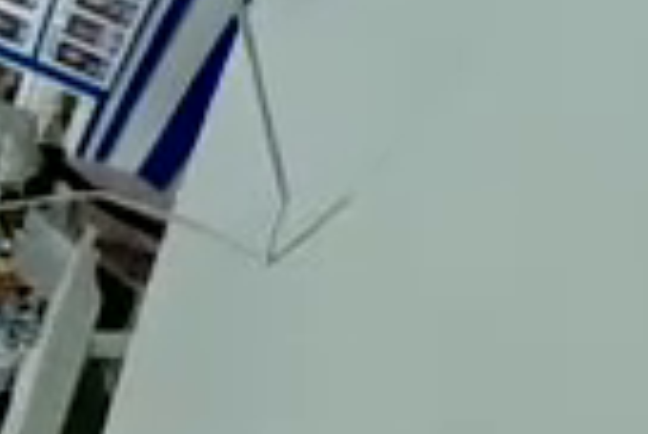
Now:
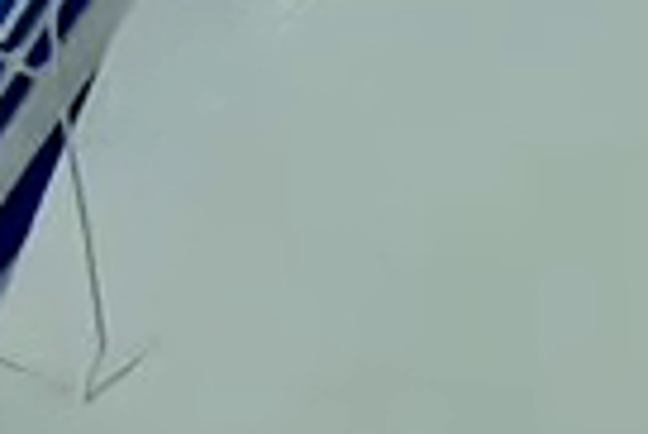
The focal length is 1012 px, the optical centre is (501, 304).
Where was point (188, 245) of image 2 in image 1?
[386, 77]
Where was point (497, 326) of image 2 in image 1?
out of view
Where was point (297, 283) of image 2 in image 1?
[527, 119]
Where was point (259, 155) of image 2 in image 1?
out of view
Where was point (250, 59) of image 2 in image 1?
out of view
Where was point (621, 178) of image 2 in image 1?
out of view
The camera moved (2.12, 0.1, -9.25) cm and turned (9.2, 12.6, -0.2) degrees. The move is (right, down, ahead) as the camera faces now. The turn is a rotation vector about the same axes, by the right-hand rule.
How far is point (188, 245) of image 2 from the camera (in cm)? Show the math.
Same point in image 1: (386, 77)
Lens distortion: too large to triangulate
Depth by eye ≈ 47.0 cm
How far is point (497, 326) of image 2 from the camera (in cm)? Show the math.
Same point in image 1: out of view, so can't triangulate
Depth by eye ≈ 24.3 cm
